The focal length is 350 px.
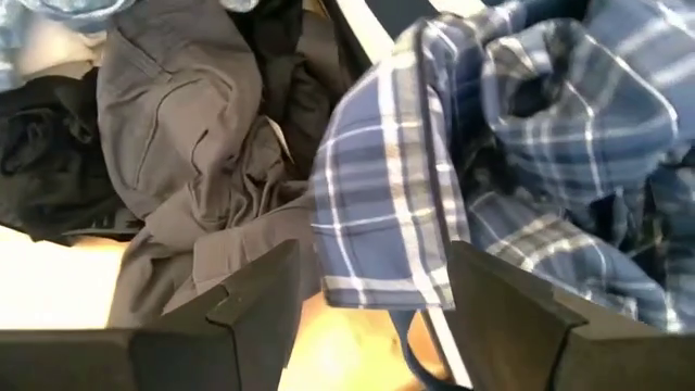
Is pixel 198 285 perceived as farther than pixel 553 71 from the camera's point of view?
Yes

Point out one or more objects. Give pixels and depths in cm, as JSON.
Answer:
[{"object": "plaid shirt", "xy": [512, 162], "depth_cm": 17.0}]

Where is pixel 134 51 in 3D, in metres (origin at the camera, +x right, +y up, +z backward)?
(-0.165, 0.112, -0.269)

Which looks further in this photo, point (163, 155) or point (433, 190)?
point (163, 155)

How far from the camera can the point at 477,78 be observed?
0.554 feet

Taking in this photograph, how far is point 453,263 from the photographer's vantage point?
104 mm

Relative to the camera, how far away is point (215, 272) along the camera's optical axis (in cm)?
24.2

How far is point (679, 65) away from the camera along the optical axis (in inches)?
5.12

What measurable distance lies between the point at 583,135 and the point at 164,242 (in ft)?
0.990

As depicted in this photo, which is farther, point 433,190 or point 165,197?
point 165,197

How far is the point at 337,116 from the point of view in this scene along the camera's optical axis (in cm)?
15.5

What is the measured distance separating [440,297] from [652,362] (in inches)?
3.85

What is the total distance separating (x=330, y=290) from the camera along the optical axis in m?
0.151

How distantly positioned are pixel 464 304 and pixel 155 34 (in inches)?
11.60

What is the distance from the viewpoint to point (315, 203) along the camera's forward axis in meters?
0.151

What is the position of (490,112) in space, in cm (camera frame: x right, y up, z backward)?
(6.6, 3.9, -16.1)

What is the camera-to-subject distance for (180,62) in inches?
10.80

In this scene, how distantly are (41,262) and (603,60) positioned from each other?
437 mm
